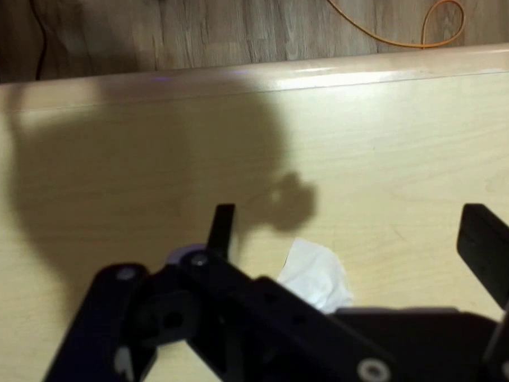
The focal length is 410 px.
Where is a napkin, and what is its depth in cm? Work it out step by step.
Position in the image: (316, 275)
Endpoints: (287, 255), (352, 299)
Size in pixels = sqrt((352 - 287)**2 + (299 - 255)**2) = 78 px
Real size ~ 8.4 cm
Distance = focal length * real size / size in pixels = 410 * 8.4 / 78 = 44.2 cm
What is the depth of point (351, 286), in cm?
42.8
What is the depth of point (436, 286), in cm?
43.5
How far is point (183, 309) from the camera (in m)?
0.114
